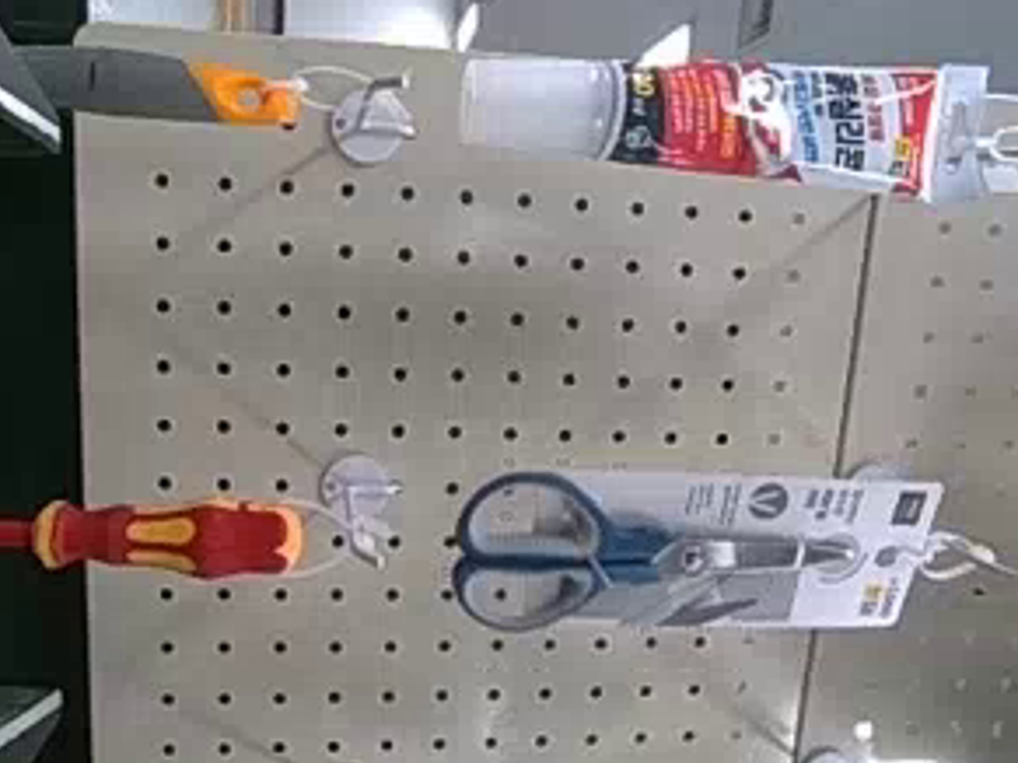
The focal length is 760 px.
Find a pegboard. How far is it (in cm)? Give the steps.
Pixel: (467, 313)
Edge pixels: (85, 432), (837, 432)
Size in pixels = 837 − 85 = 752 px
Real size ≈ 39.3 cm
Depth = focal length × real size / size in pixels = 760 × 39.3 / 752 = 39.7 cm
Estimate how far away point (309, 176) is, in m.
0.360
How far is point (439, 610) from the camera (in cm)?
40.4
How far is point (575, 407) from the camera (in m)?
0.394
